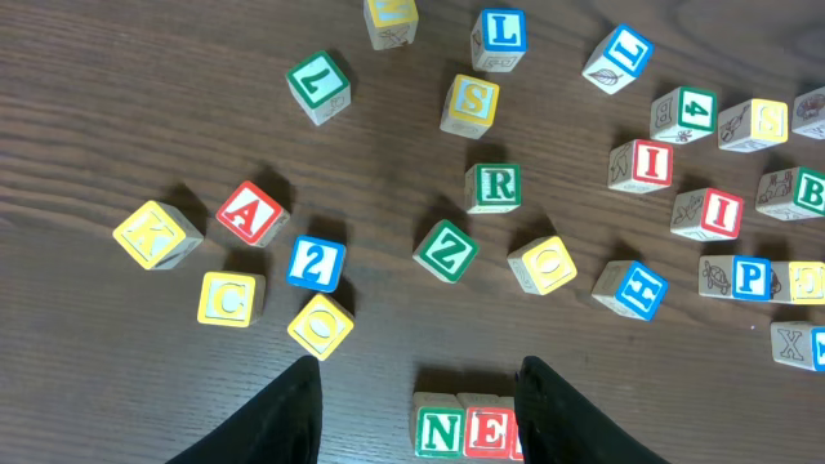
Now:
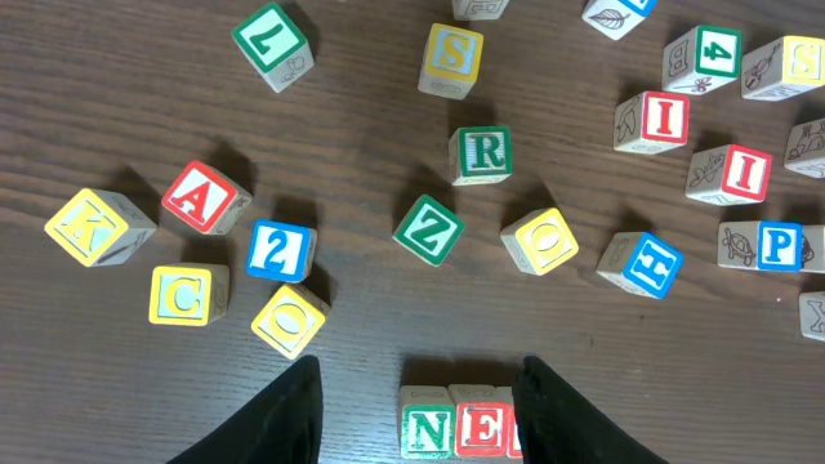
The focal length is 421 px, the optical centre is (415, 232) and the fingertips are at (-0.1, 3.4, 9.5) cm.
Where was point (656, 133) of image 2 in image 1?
[645, 175]
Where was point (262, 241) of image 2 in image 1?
[301, 254]
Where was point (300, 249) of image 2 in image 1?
[335, 262]
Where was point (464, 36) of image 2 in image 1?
[483, 86]
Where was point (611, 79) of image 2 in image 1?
[606, 127]
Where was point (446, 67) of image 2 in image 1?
[466, 111]
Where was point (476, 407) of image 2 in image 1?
[484, 412]
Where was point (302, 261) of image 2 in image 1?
[336, 273]
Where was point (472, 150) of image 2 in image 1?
[487, 183]
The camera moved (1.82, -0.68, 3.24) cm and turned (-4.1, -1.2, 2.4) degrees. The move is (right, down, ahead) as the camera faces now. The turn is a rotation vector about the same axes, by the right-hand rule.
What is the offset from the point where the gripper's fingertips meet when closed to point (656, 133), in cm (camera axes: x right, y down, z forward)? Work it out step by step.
Same point in image 1: (645, 175)
Lens distortion: small
With the camera's turn undone = (645, 175) rotated by (4.1, 1.2, -2.4) degrees = (656, 133)
Parallax in x = 656 - 656 = 0 px, too small to triangulate
Depth by eye ~ 24.7 cm
Right of the camera ~ 14.3 cm
Down from the camera ~ -5.9 cm
Offset = (right, down, depth) - fingertips = (14.3, -5.9, 24.7) - (-0.1, 3.4, 9.5) = (14.4, -9.3, 15.2) cm
If I closed now, would that point be between the fingertips? no
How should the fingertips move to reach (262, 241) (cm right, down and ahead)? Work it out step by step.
Same point in image 1: (301, 254)
Lens distortion: small
With the camera's turn undone = (301, 254) rotated by (4.1, 1.2, -2.4) degrees = (311, 228)
Parallax in x = 311 - 262 = 49 px
Pixels from centre = 311 - 415 = -104 px
Depth = (focal length * move right - pixels from centre * move ahead) / parallax = (421 * 1.82 - (-104) * 3.24) / 49 = (766.22 - (-336.96)) / 49 = 1103.18 / 49 = 22.5 cm
Right of the camera = (x - centre x) * depth / focal length = (262 - 415) * 22.5 / 421 = -8.2 cm
Down from the camera = (y - centre y) * depth / focal length = (241 - 232) * 22.5 / 421 = 0.5 cm
Offset = (right, down, depth) - fingertips = (-8.2, 0.5, 22.5) - (-0.1, 3.4, 9.5) = (-8.1, -2.9, 13.0) cm
If I closed now, would that point be between the fingertips? no
